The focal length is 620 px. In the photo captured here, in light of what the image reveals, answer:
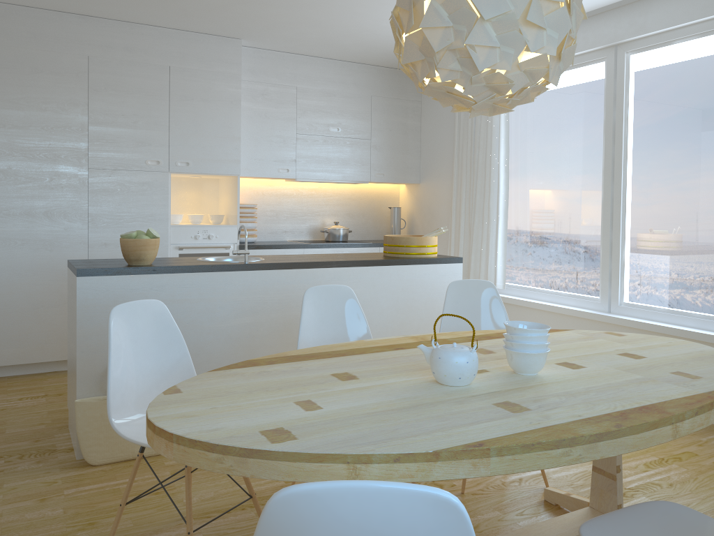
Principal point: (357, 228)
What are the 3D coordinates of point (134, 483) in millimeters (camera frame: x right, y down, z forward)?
(-1015, 1157, 2811)

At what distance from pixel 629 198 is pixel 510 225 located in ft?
3.94

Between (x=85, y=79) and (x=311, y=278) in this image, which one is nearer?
(x=311, y=278)

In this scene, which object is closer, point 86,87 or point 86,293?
point 86,293

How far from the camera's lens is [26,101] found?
4487mm

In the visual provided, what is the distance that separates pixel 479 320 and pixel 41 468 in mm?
2270

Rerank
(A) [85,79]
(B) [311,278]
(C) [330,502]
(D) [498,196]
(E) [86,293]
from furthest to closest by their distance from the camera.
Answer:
(D) [498,196]
(A) [85,79]
(B) [311,278]
(E) [86,293]
(C) [330,502]

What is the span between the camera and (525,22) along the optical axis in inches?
72.2

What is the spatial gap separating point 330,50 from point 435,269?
2520mm

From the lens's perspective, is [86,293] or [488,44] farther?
[86,293]

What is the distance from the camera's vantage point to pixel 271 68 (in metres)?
5.60

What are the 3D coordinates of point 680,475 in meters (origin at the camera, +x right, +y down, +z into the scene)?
(1.56, 1.19, 2.98)

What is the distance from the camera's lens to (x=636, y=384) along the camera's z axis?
1.91 metres

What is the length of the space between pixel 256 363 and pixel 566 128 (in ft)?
11.8

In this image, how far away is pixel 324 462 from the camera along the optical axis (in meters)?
1.34

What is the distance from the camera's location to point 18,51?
4.45 m

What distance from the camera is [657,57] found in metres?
4.16

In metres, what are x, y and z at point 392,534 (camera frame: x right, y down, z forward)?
(0.05, 0.40, 0.80)

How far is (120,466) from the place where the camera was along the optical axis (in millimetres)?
2992

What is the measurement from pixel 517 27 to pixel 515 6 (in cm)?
6

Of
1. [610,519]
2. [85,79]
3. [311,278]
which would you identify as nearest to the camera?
[610,519]

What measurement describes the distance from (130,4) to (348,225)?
3.02m

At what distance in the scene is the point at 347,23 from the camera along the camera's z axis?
15.6ft
